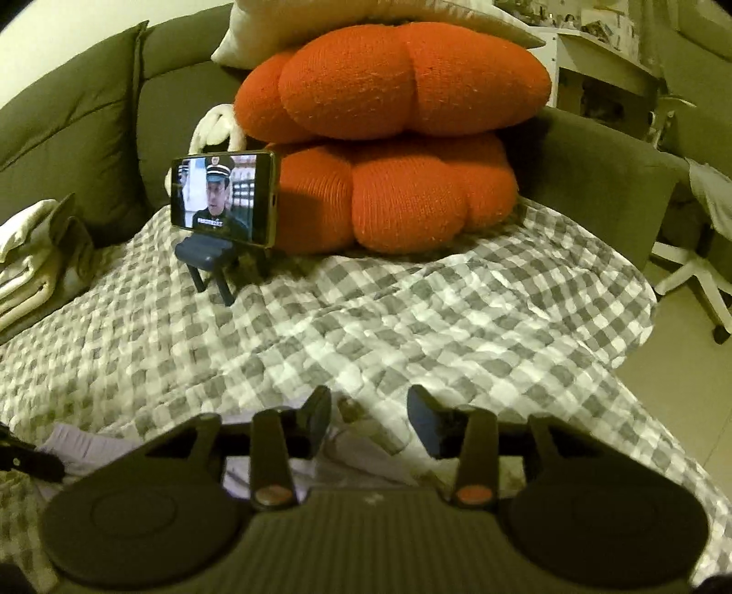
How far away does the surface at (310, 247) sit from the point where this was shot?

12.6 inches, roughly.

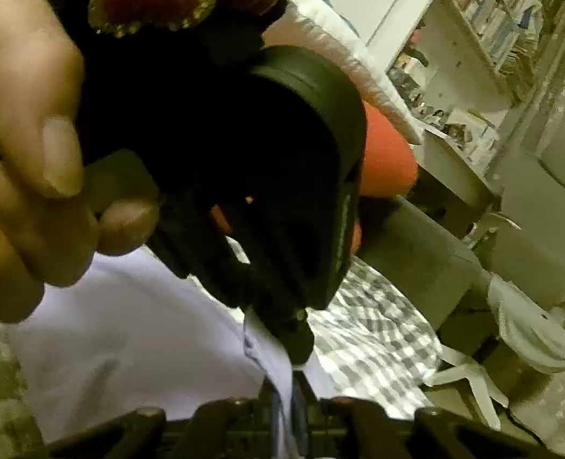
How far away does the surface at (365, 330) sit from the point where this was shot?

18.4 inches, roughly.

